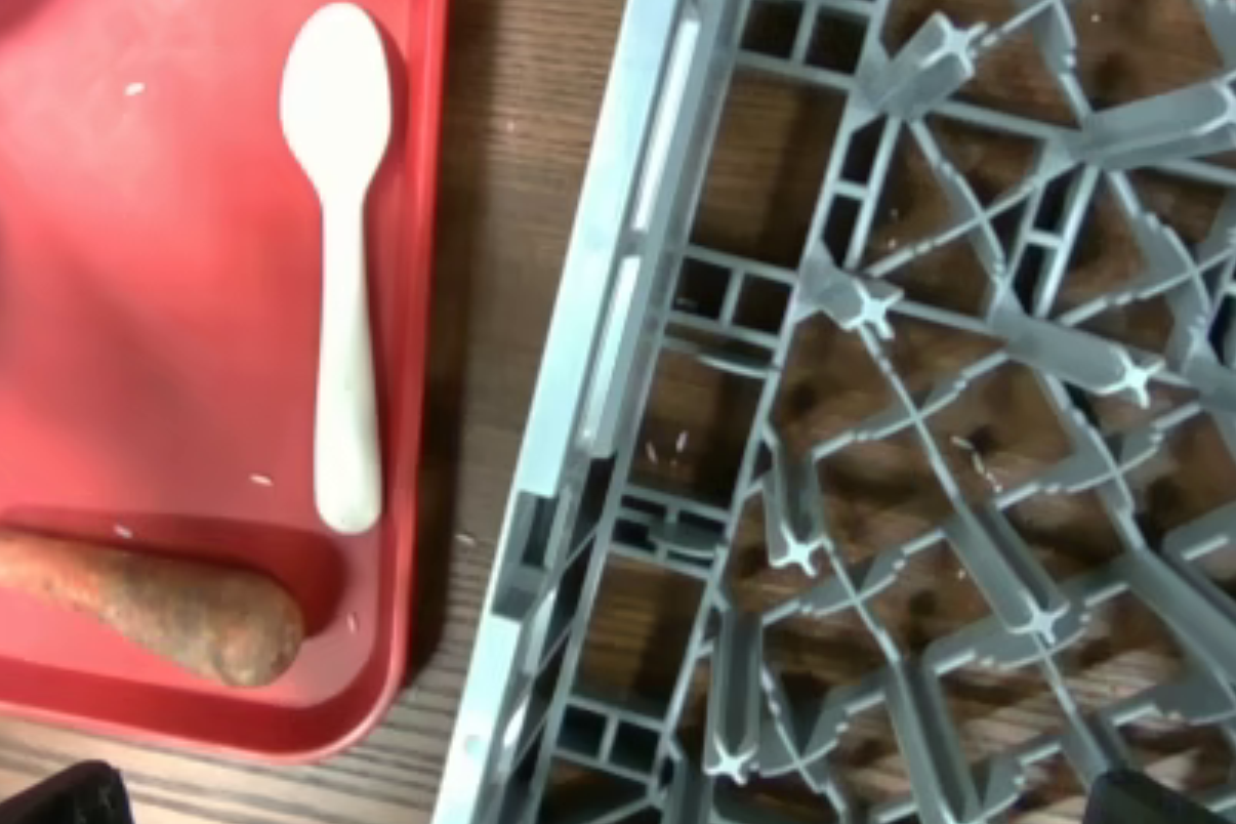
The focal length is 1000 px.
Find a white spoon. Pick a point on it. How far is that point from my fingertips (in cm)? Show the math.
Where the fingertips would meet: pixel (602, 816), depth ≈ 9.5 cm
White spoon: pixel (339, 69), depth ≈ 29.0 cm
Ahead = object depth - fingertip depth = 29.0 - 9.5 = 19.5 cm
Right of the fingertips ≈ -7.7 cm
Down from the fingertips ≈ -14.6 cm
Straight-line distance = √(ahead² + right² + down²) = √(19.5² + (-7.7)² + (-14.6)²) = 25.5 cm
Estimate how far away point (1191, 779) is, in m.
0.302
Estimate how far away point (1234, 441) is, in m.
0.272
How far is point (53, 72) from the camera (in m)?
0.309
